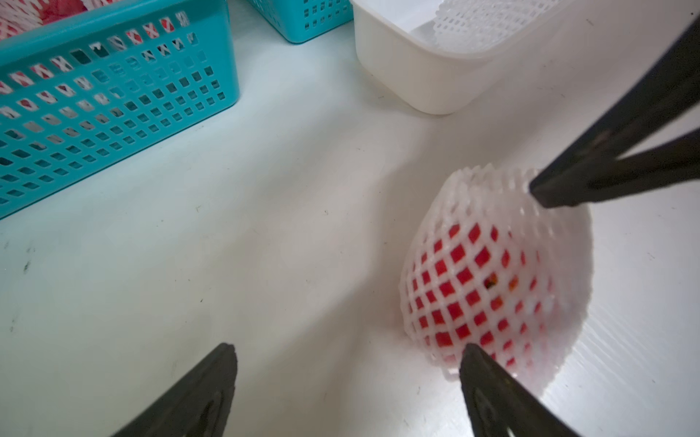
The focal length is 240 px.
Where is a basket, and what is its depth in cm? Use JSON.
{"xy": [115, 76], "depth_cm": 16.3}
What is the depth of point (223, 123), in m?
0.239
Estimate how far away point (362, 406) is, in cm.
14.8
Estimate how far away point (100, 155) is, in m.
0.202
